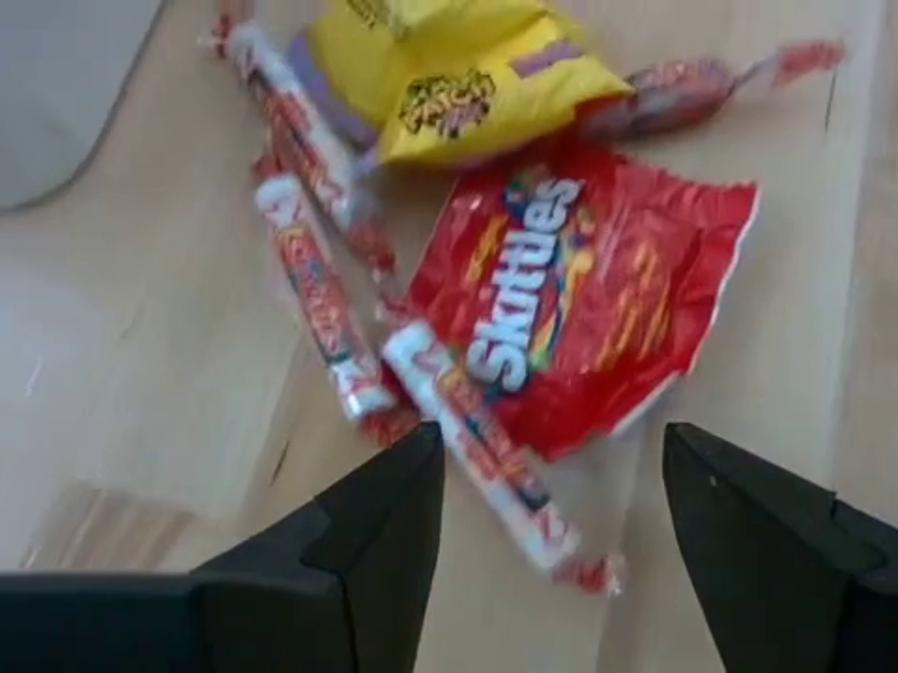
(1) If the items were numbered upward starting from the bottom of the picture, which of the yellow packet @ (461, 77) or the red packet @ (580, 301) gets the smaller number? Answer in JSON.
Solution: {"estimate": "the red packet"}
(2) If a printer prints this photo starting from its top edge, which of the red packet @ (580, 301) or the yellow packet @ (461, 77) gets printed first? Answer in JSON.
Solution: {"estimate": "the yellow packet"}
